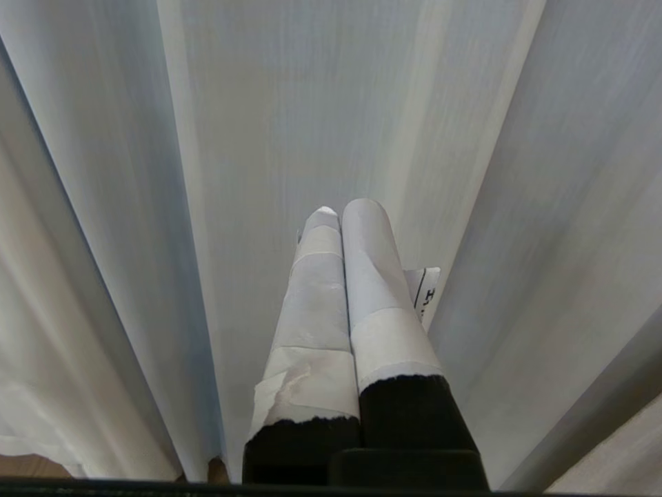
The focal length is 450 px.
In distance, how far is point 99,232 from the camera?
43.7 centimetres

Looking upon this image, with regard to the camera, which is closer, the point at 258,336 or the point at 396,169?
the point at 396,169

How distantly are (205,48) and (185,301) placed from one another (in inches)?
12.78

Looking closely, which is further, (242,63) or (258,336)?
(258,336)

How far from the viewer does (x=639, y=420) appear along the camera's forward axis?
0.577 metres

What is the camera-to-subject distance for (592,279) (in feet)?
1.640

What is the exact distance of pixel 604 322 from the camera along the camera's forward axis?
0.535 metres

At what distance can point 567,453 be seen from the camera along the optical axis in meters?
0.739

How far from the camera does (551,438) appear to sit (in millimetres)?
734

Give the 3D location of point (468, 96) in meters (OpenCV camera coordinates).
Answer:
(0.111, -0.124, 0.368)

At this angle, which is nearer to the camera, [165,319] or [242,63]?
[242,63]

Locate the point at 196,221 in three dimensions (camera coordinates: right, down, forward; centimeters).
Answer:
(-14.5, -2.9, 47.0)

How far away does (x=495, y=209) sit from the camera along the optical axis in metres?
0.457

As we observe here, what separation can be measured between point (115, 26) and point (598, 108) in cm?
39.8

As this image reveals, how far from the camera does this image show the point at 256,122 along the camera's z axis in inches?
15.51

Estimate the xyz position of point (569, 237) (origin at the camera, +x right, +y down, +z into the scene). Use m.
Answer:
(0.244, -0.012, 0.470)

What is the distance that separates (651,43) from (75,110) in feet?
1.528

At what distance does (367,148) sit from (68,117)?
0.873 ft

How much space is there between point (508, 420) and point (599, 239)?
372mm

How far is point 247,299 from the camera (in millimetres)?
549

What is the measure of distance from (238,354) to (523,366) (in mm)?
393
